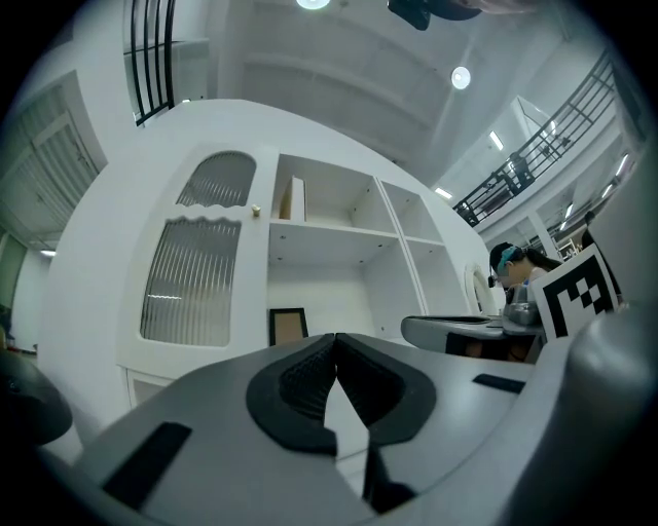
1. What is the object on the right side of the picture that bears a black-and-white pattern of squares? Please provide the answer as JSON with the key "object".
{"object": "white panel with a black-and-white square fiducial marker"}
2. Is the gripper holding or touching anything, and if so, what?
The gripper does not appear to be holding or touching any object.
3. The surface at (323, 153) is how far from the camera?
Estimated at 1049 millimetres.
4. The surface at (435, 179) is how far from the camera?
It's about 4369 millimetres away.
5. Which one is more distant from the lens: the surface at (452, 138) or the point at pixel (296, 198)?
Farther: the surface at (452, 138)
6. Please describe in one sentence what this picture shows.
A wide-angle view from a gripper shows a white cabinet with open shelves and a ribbed-glass door, in a bright interior with black railings on an upper level and a person at the right.
